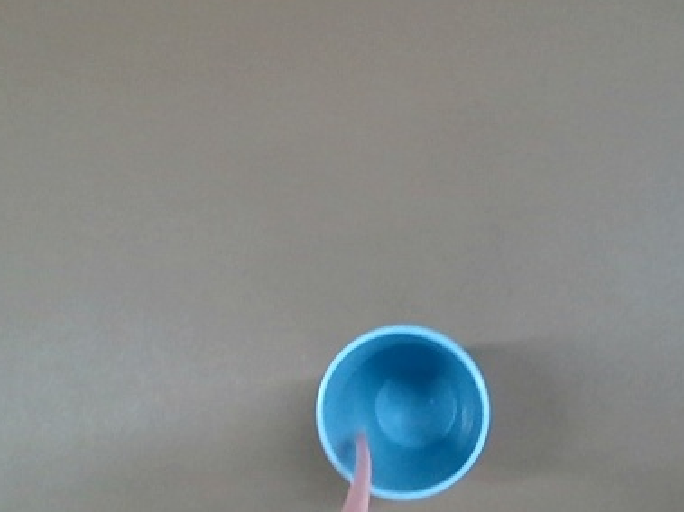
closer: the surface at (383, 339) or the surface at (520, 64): the surface at (383, 339)
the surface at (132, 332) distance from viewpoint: 440mm
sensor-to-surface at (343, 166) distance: 434mm
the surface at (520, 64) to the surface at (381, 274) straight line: 154mm
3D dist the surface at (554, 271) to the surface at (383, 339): 126mm
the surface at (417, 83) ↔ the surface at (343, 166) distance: 69mm
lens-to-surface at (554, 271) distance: 400mm
